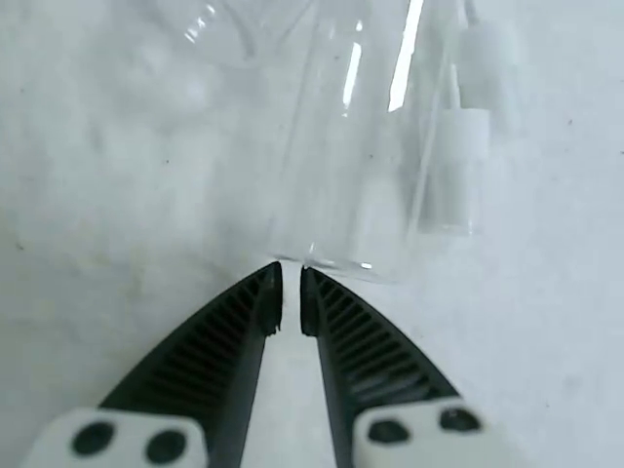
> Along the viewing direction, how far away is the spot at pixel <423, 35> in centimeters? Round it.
18
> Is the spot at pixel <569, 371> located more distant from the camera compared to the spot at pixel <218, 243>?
yes
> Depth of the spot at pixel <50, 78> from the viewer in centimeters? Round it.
14
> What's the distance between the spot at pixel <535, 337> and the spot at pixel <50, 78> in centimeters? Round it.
21
